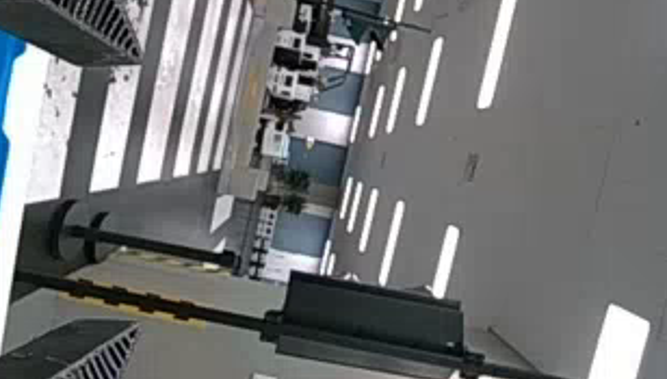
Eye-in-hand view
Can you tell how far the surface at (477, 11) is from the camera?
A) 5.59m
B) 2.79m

A

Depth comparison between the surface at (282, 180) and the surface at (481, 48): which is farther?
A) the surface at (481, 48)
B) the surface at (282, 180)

B

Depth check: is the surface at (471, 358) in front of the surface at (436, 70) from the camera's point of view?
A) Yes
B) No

A

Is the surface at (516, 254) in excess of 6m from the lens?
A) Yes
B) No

B

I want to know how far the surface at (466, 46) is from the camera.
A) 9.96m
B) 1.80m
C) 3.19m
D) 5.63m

D

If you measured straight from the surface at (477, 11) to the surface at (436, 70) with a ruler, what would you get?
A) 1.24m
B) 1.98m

A

